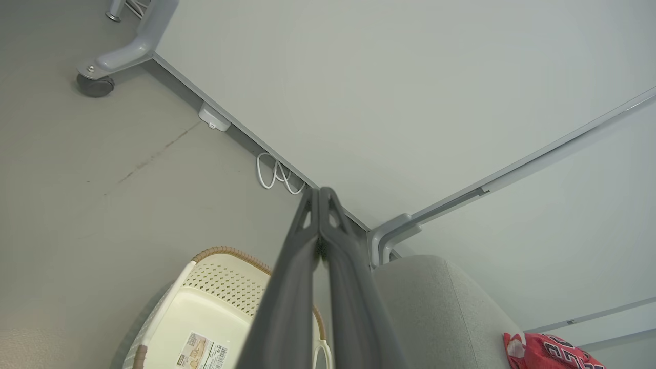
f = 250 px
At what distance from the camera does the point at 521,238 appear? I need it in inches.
That's 36.9 inches.

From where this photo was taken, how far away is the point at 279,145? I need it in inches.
Close to 30.9 inches.

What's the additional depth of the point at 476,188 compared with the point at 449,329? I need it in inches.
12.4 inches.

